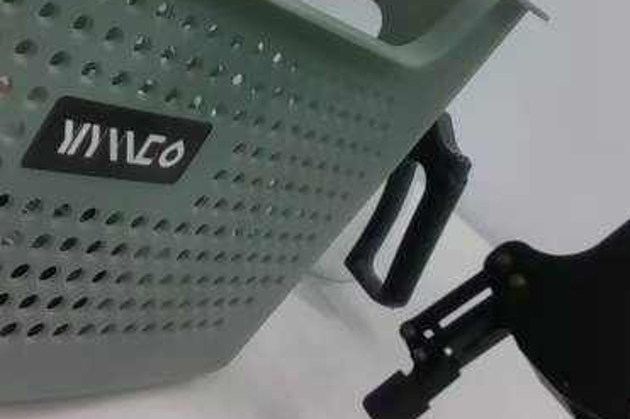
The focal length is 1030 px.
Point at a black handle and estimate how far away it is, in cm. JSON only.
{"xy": [445, 165], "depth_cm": 54.0}
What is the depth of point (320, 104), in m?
0.32
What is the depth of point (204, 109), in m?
0.28
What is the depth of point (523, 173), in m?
0.95
